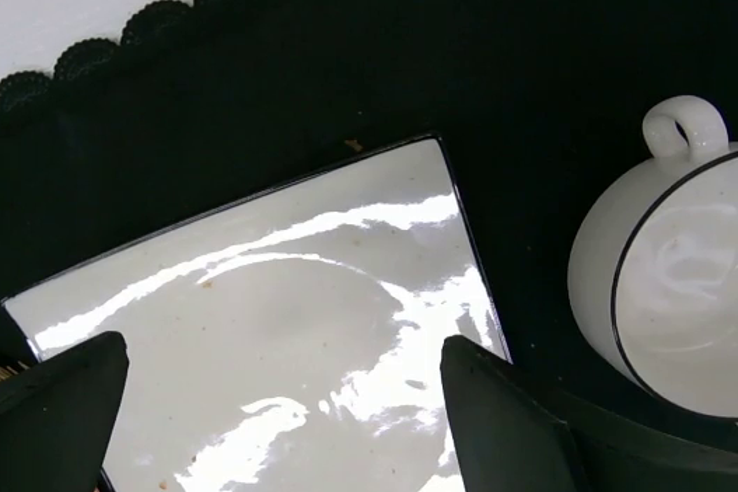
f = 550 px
Prompt: Robot, is the white square plate near (282,466) under 8 cm from your finger tips?
Response: nope

